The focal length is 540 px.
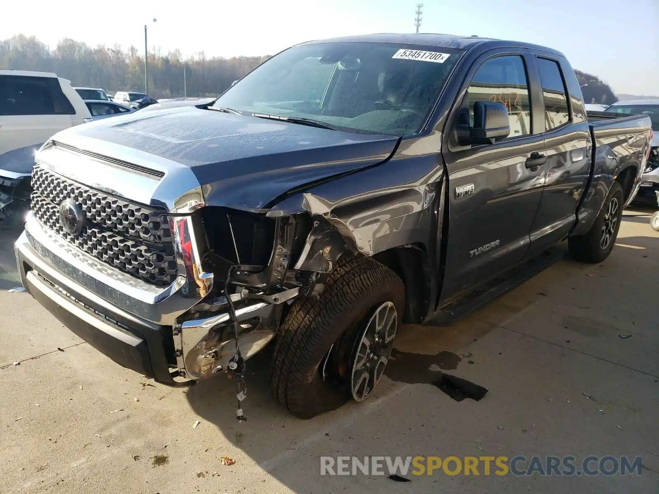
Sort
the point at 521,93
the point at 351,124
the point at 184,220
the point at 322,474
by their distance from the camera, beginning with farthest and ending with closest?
the point at 521,93 > the point at 351,124 > the point at 322,474 > the point at 184,220

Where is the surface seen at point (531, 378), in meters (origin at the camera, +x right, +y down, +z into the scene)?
(1.37, 0.90, 3.65)

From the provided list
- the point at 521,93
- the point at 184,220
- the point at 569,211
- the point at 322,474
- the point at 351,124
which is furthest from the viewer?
the point at 569,211

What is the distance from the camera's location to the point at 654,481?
273 centimetres

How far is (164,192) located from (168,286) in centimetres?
41

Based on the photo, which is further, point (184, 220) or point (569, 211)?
point (569, 211)

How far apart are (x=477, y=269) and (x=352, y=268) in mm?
1202

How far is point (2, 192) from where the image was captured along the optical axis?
18.7ft

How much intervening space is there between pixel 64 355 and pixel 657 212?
26.6 feet

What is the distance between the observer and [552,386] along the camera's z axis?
3562 mm

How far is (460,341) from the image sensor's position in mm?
4105

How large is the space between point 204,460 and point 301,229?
125cm

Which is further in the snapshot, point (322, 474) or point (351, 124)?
point (351, 124)

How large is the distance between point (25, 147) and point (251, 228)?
16.8 feet

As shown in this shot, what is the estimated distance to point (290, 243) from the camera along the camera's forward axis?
2.39m

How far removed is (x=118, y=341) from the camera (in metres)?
2.41

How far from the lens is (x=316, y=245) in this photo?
2479 millimetres

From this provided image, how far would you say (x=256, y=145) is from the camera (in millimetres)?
2605

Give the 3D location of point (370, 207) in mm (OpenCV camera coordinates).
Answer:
(199, -193, 2627)

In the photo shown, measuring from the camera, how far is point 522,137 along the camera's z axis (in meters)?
3.84

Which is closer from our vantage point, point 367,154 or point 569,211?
point 367,154

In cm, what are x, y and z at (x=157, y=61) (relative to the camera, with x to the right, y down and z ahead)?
(-2216, -2402, 6919)

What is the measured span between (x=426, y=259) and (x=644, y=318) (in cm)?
289
